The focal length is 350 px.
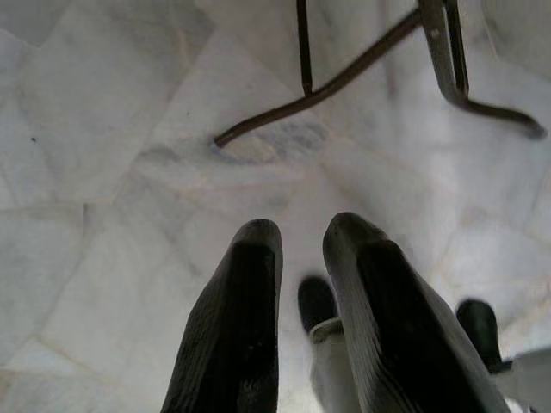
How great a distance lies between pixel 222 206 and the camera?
2.241 ft

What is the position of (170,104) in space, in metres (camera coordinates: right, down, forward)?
(-0.223, -0.213, 0.726)

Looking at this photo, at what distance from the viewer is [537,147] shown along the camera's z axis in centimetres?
66.7

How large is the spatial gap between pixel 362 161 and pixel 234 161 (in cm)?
25.0

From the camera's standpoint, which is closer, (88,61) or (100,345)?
(100,345)

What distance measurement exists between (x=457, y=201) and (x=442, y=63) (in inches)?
13.72

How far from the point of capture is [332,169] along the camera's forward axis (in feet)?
2.223

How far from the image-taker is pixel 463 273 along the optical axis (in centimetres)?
64.7

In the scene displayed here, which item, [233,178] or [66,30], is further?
[66,30]

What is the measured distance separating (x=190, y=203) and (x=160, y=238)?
0.297 feet

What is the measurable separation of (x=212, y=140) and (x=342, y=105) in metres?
0.267

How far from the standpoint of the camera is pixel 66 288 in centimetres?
68.5

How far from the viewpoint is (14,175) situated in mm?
733

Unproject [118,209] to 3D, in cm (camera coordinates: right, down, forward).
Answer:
(-31.9, 0.6, 69.7)

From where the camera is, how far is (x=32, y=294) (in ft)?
2.254

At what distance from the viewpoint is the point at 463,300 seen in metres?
0.642

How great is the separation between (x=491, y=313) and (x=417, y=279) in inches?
26.92

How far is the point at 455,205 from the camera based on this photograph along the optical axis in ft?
2.171

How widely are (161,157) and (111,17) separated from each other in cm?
41.2

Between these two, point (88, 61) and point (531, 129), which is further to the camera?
point (88, 61)

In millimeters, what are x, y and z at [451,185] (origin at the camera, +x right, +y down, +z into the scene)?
(333, -41, 666)
